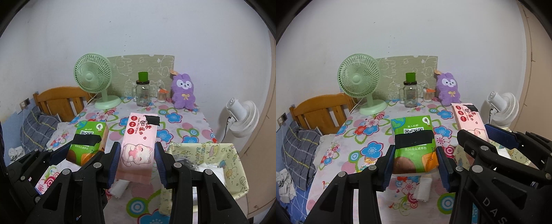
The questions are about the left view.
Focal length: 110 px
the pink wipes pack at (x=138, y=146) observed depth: 11.7 centimetres
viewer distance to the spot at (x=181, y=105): 52.8 centimetres
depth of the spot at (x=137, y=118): 14.1 centimetres
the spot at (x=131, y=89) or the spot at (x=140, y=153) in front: The spot at (x=140, y=153)
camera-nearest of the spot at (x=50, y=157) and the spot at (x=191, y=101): The spot at (x=50, y=157)
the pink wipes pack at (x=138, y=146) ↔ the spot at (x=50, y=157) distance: 11.4 centimetres
